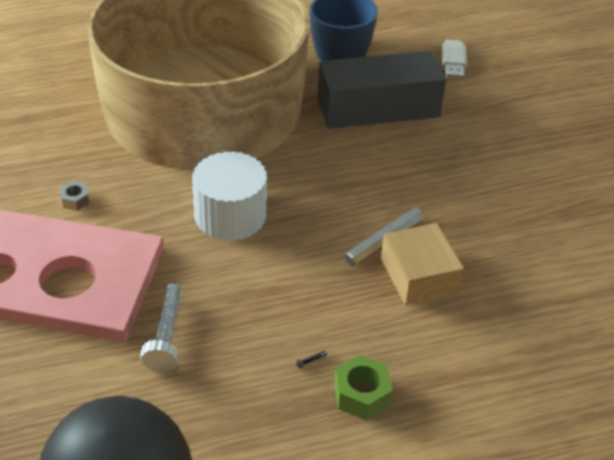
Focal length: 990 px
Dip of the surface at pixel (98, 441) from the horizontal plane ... 9 deg
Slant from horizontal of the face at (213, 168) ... 0 deg
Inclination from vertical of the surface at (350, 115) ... 0 deg
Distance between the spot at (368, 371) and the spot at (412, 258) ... 7.3 centimeters
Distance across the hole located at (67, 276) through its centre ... 3.1 centimeters
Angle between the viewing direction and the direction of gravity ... 45 deg
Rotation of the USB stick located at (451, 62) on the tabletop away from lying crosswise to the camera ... 85 deg
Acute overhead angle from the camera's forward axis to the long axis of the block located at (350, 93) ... 77 deg
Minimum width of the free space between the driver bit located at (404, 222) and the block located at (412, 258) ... 0.4 centimeters
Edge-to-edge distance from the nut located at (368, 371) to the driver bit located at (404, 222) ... 7.1 centimeters
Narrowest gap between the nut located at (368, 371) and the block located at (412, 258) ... 5.2 centimeters
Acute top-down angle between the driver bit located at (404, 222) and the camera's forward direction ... 45 deg
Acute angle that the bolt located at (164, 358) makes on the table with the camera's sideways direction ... 86 deg
